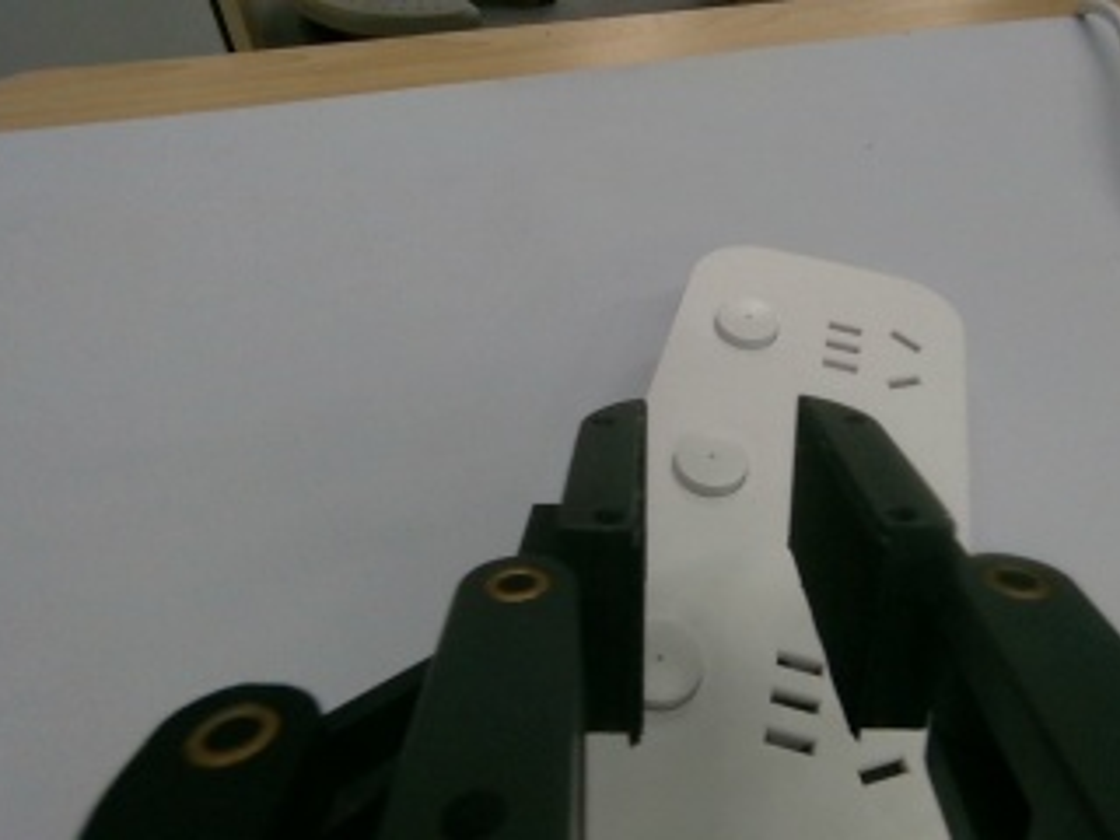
In three-dimensional space, how far apart are the white power strip located at 750,764 and the round button located at 708,456? No need to be exact. Use a full sentence. -> As the crow flies, the white power strip located at 750,764 to the round button located at 708,456 is 6 centimeters.
From the camera, how far is the round button located at 708,456? No need to be exact. Use a full sentence. -> The camera is separated from the round button located at 708,456 by 15 centimeters.
Can the hand, opened 3 centimeters, get around the round button located at 708,456? True or false? -> true
